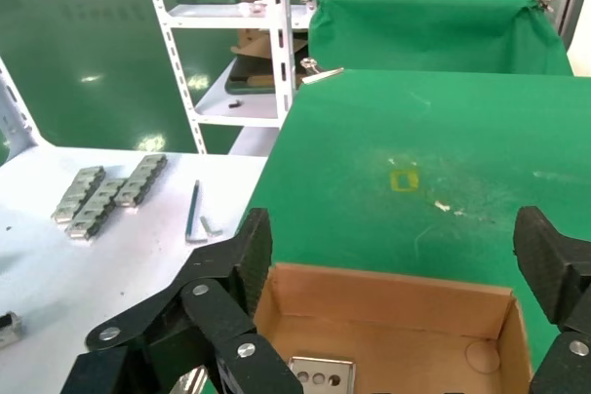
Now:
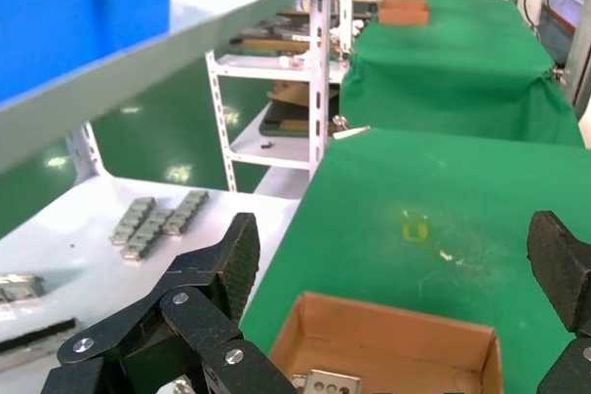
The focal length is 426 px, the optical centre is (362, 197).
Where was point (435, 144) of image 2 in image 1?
[419, 83]
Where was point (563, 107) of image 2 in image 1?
[551, 39]
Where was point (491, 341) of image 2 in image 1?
[509, 305]
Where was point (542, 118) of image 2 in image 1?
[530, 51]
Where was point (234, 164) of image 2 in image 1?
[201, 127]
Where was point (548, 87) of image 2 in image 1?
[535, 17]
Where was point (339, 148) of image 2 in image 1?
[311, 94]
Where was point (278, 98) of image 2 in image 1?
[243, 53]
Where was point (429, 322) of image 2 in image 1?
[432, 287]
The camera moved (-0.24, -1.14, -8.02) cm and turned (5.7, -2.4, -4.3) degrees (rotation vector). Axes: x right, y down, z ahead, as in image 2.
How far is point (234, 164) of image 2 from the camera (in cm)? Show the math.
In image 1: (201, 127)
Lens distortion: small
Without the rotation = (201, 127) rotated by (-5.7, 2.4, 4.3) degrees = (227, 160)
Disparity in x = 227 - 234 = -7 px, too small to triangulate
Depth: about 220.7 cm
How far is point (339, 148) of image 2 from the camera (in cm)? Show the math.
In image 1: (311, 94)
Lens distortion: small
Without the rotation = (311, 94) rotated by (-5.7, 2.4, 4.3) degrees = (336, 135)
Disparity in y = 135 - 148 = -13 px
Pixels from centre = 135 - 197 = -62 px
Depth = (focal length * move down - pixels from centre * move ahead) / disparity = (426 * (-1.14) - (-62) * (-8.02)) / (-13) = (-485.64 - 497.24) / (-13) = -982.88 / (-13) = 75.6 cm
